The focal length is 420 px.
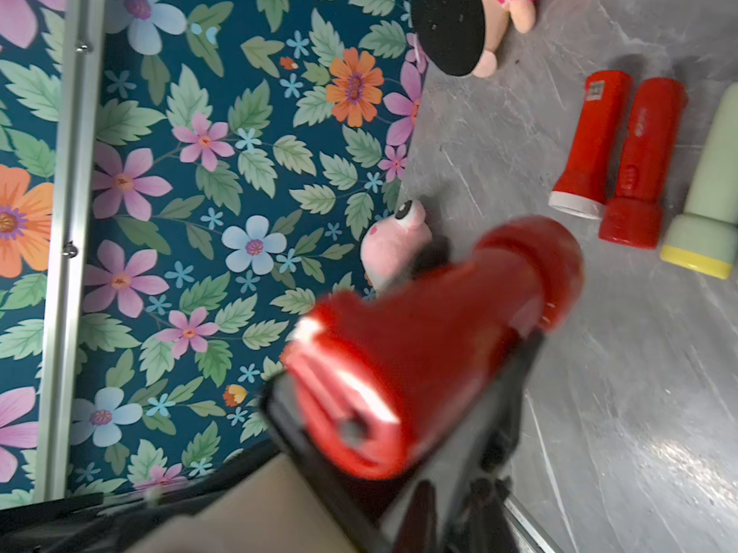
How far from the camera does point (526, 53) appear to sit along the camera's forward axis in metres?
0.43

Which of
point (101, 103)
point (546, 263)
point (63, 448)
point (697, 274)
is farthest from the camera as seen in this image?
point (63, 448)

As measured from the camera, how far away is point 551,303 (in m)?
0.14

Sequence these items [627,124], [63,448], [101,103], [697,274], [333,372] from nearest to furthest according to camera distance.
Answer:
[333,372] → [697,274] → [627,124] → [101,103] → [63,448]

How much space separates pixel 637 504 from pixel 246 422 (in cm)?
60.8

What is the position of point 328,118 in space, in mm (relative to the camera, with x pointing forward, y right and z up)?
(629, -53, 218)

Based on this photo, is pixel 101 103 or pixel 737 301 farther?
pixel 101 103

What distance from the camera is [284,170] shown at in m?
0.63

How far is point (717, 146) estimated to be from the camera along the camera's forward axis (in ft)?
0.78

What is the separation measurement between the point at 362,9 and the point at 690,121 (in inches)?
18.48

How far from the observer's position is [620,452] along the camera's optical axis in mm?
323

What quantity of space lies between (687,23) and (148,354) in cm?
71.2

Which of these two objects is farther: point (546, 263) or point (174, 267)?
point (174, 267)

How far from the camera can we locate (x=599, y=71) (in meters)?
0.35

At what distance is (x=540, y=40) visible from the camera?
0.41 m

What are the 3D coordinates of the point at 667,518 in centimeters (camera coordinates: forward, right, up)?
(28.9, 22.8, -17.3)

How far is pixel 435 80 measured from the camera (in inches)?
22.63

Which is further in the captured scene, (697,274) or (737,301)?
(697,274)

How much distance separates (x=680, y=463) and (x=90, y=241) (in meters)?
0.65

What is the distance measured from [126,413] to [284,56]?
511mm

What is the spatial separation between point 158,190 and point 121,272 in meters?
0.11

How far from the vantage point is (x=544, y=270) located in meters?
0.14

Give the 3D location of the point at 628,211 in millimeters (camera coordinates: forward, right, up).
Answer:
(285, 196, 46)
